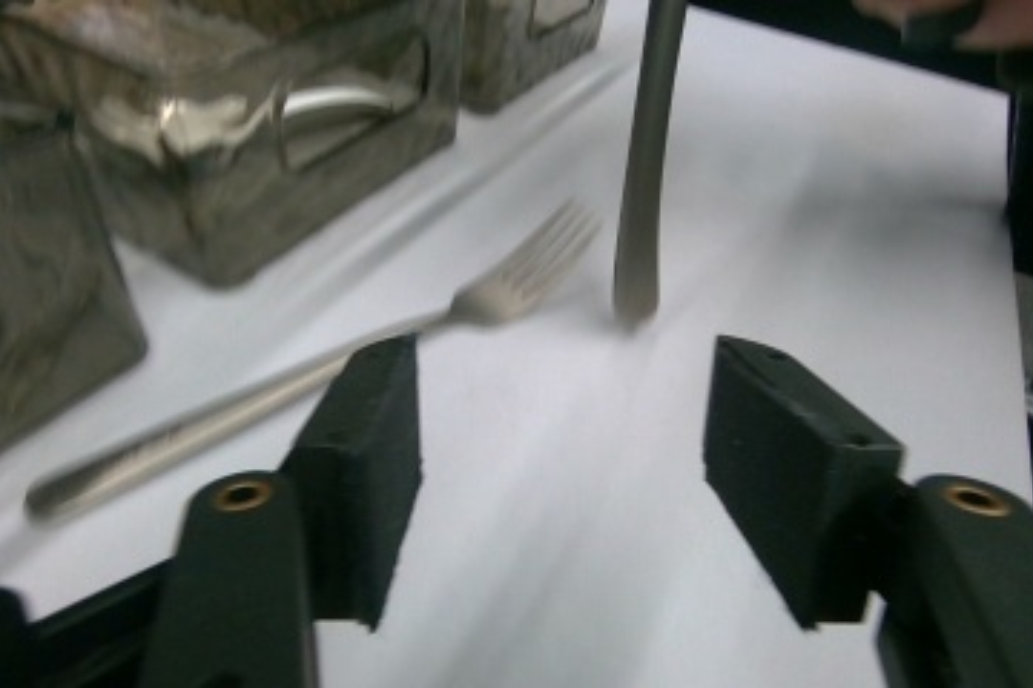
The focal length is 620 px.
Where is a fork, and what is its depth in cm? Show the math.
Pixel: (500, 296)
Opposite edges: (46, 520), (592, 234)
Size in pixels = sqrt((592 - 46)^2 + (520 - 234)^2) = 616 px
Actual size ≈ 20.7 cm
Distance from the camera = focal length * actual size / size in pixels = 620 * 20.7 / 616 = 20.8 cm
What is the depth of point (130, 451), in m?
0.17
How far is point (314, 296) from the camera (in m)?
0.22
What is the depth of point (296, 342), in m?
0.20
